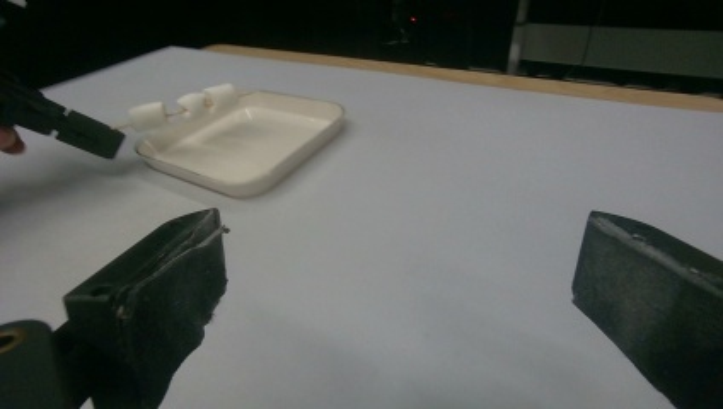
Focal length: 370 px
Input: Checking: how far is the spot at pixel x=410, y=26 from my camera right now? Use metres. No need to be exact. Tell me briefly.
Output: The spot at pixel x=410, y=26 sits 1.79 metres from the camera.
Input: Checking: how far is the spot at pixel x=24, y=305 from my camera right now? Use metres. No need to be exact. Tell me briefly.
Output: The spot at pixel x=24, y=305 sits 0.21 metres from the camera.
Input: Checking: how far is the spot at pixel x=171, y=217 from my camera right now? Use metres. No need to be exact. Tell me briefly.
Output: The spot at pixel x=171, y=217 sits 0.27 metres from the camera.
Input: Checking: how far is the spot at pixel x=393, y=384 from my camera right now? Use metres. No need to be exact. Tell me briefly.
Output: The spot at pixel x=393, y=384 sits 0.16 metres from the camera.
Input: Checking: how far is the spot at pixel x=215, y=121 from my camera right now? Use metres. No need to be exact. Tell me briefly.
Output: The spot at pixel x=215, y=121 sits 0.39 metres from the camera.
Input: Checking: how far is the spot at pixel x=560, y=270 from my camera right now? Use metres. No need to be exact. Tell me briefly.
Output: The spot at pixel x=560, y=270 sits 0.20 metres from the camera.
